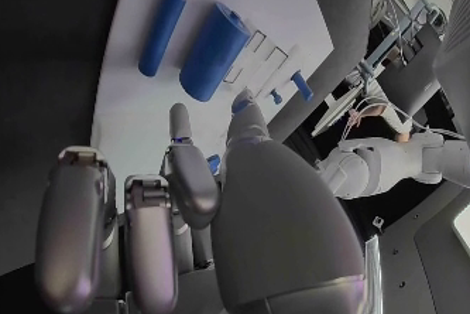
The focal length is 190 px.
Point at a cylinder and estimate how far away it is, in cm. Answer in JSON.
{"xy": [223, 36], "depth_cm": 11.6}
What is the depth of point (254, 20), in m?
0.16
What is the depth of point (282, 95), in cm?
35.1
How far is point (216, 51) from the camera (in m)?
0.12
